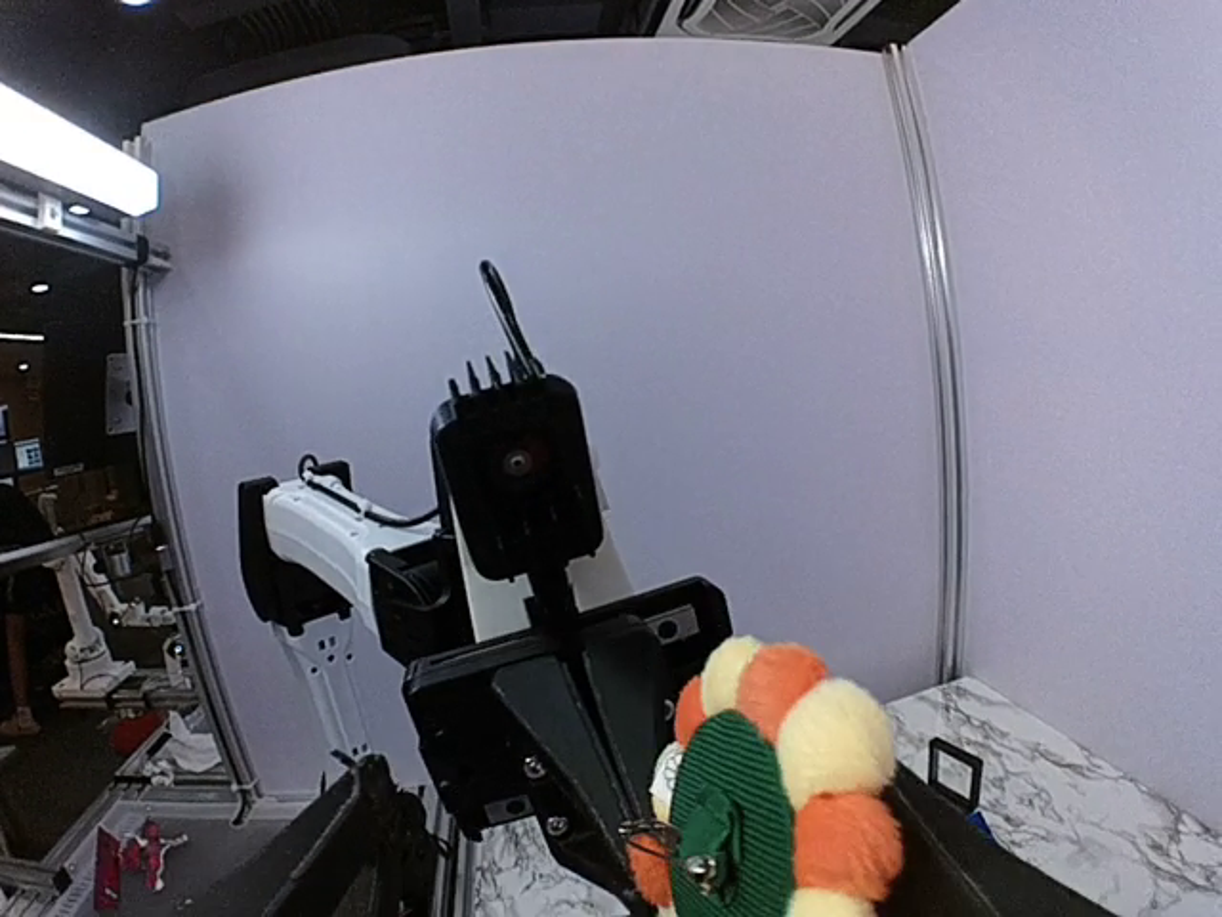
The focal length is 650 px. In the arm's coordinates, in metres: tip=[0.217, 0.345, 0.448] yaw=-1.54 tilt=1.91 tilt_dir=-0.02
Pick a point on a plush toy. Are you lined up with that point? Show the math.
Plush toy: at (774, 826)
Where the gripper would land if lowered vertically: (636, 882)
Error right in the picture ≈ 0.020 m
Error up in the picture ≈ -0.023 m (measured parallel to the ground, though from here the point appears above the landing spot)
Picture right, in the arm's axes = (cos(yaw), sin(yaw)) = (cos(-1.54), sin(-1.54)) = (0.031, -1.000)
Picture up, in the arm's axes = (-sin(yaw), cos(yaw)) = (1.000, 0.031)
Move = error right · picture right + error up · picture up = 0.020 · (0.031, -1.000) + (-0.023) · (1.000, 0.031) = (-0.022, -0.021) m
Target = tip + move = (0.217, 0.345) + (-0.022, -0.021) = (0.195, 0.324) m
Distance to move = √((-0.022)² + (-0.021)²) = 0.030 m
Lined up (within 0.02 m)? 0.030 ≥ 0.02, so no
